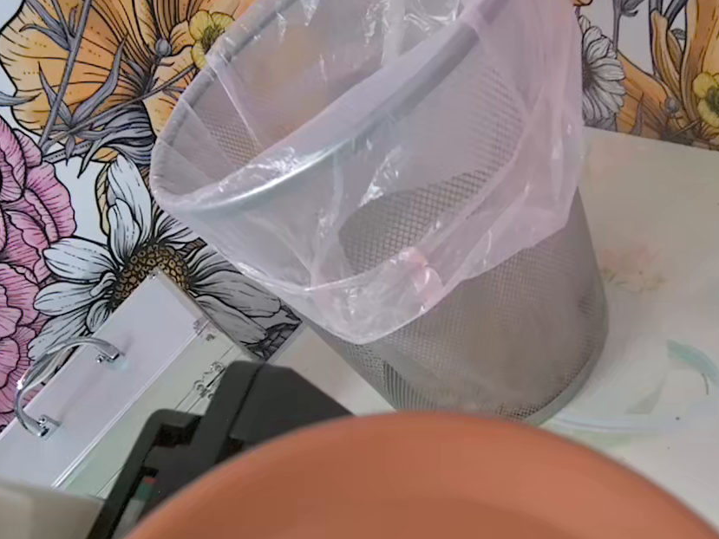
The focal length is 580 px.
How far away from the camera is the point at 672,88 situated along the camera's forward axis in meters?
0.540

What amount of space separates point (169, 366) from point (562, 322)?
0.315 m

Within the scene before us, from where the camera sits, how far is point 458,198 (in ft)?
0.971

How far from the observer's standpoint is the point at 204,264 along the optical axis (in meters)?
0.701

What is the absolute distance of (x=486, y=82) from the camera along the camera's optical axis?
282 millimetres

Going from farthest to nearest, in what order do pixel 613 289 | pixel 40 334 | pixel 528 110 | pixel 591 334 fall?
pixel 40 334
pixel 613 289
pixel 591 334
pixel 528 110

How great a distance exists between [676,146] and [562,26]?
31.8cm

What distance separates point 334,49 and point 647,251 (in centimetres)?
30.2

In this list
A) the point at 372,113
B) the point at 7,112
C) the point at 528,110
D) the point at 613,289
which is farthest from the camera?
the point at 7,112

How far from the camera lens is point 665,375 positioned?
0.414m

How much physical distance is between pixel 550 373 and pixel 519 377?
0.028m

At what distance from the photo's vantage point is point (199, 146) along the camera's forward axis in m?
0.426

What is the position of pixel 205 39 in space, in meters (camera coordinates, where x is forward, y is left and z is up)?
(0.651, 0.149, 0.207)

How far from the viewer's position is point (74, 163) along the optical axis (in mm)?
619

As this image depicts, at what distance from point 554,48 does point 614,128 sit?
0.375 meters

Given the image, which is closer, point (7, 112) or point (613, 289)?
point (613, 289)

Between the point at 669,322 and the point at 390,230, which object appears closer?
the point at 390,230

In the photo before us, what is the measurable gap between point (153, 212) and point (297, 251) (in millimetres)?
392

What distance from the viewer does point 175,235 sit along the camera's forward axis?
67.9 cm

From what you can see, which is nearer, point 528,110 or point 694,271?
point 528,110

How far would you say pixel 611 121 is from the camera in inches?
25.06

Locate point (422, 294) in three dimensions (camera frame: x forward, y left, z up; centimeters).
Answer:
(32.2, -3.7, -1.5)

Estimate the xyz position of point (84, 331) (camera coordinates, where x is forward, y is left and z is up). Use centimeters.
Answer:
(65.8, 28.9, -6.8)
